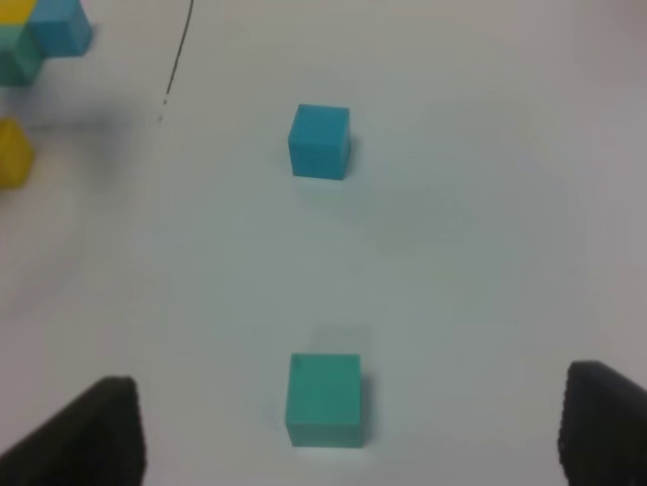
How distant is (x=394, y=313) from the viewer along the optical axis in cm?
38.5

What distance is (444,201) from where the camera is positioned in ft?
1.449

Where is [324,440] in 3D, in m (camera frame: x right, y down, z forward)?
(-0.001, 0.103, 0.324)

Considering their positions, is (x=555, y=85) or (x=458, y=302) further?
(x=555, y=85)

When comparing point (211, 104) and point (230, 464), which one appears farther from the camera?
point (211, 104)

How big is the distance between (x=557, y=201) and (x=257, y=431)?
263 mm

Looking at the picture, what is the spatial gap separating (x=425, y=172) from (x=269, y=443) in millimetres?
229

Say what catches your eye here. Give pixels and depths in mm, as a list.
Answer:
- yellow block (12, 153): 443 mm
- sky-blue block (320, 141): 426 mm
- teal-green block (324, 399): 313 mm

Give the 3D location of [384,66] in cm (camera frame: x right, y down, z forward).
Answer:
(5.1, -15.4, 53.8)

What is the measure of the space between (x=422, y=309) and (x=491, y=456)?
95 millimetres

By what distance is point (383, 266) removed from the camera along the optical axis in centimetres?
40.7

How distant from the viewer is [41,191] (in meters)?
0.447

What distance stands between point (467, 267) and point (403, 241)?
0.150 ft

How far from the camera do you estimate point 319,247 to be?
41.6cm

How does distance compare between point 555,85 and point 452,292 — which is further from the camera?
point 555,85

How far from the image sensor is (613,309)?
0.387m

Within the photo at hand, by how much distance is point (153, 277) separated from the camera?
401 mm

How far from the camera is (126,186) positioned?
0.450 m
